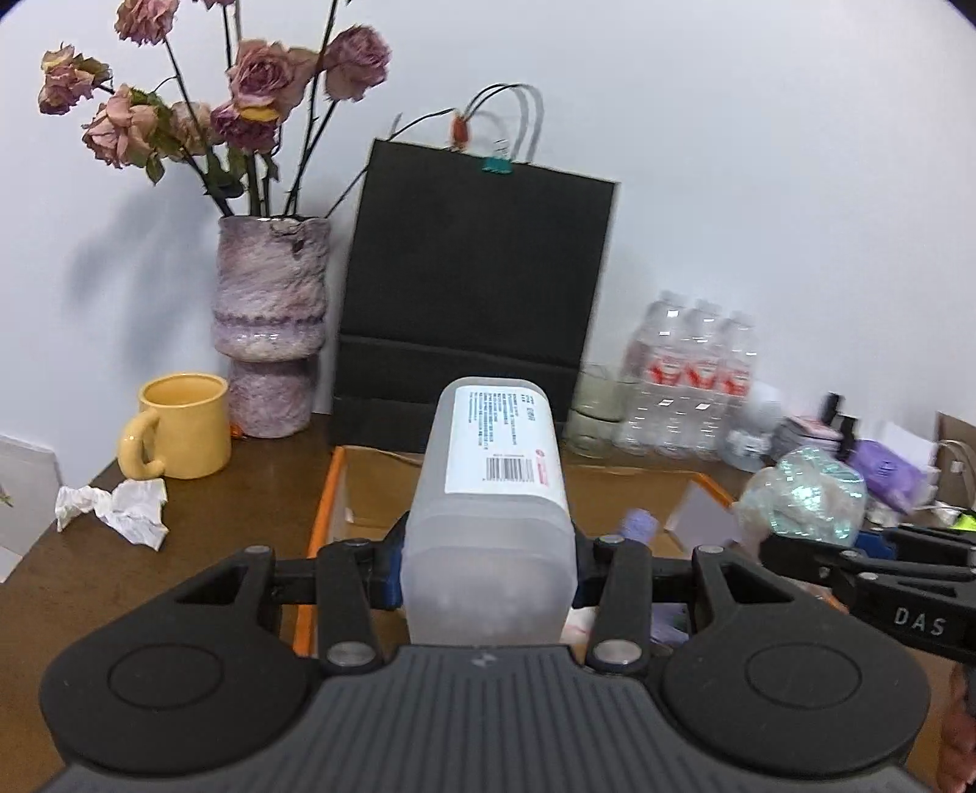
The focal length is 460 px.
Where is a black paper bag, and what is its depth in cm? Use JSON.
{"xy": [475, 293], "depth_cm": 43.8}
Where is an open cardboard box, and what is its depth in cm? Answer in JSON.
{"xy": [615, 487], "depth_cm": 39.0}
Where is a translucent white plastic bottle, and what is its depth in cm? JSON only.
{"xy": [495, 487], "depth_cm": 10.6}
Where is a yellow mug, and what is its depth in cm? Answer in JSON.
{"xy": [183, 433], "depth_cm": 34.7}
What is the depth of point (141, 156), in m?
0.263
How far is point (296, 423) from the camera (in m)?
0.485
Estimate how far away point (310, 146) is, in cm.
34.6
